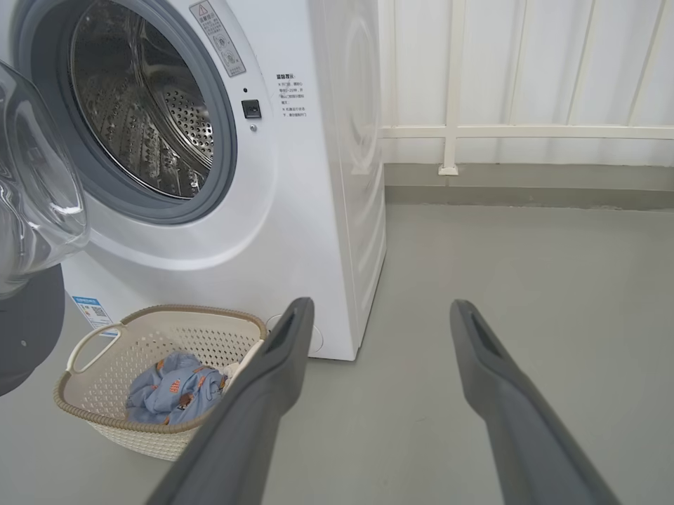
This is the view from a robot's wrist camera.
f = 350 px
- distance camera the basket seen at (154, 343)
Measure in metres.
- 0.641 metres
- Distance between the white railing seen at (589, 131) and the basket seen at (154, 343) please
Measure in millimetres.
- 1243 millimetres
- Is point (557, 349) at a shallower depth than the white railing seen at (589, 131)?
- Yes
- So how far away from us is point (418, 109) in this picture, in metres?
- 1.119 metres
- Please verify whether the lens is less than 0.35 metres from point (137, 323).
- No
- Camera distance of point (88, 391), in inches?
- 21.4 inches
